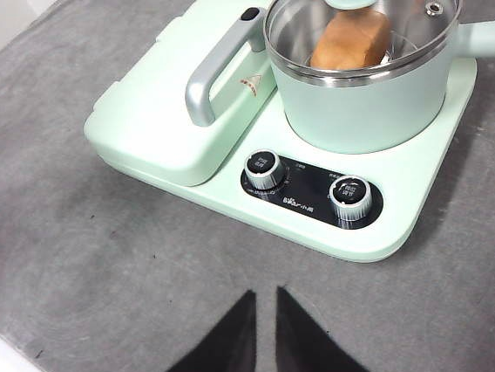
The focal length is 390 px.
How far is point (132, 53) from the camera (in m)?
0.65
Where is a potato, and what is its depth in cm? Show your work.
Location: (350, 41)
Edges: (321, 38), (389, 38)
Size in the image = 389 - 321 = 68 px
Physical size ≈ 5.6 cm
Depth = focal length × physical size / size in the image = 390 × 5.6 / 68 = 32.1 cm
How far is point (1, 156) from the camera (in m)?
0.58
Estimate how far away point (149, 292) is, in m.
0.40
